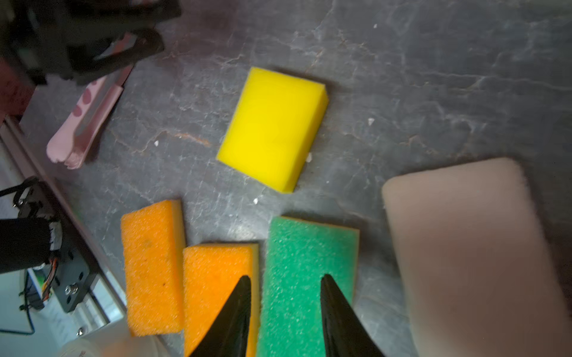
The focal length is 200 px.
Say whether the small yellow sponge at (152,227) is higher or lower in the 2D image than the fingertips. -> Higher
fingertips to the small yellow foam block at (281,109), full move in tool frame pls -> 1 millimetre right, 57 millimetres up, 106 millimetres forward
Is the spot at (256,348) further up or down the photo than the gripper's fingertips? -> Down
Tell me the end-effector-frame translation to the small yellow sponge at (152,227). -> 133 millimetres left, 54 millimetres down, 102 millimetres forward
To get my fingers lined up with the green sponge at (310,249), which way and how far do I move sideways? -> 23 millimetres right
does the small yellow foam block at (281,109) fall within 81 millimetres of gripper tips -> No
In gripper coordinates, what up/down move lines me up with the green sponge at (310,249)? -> 29 millimetres down
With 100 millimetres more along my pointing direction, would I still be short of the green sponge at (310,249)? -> No
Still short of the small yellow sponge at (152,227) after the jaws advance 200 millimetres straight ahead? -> No
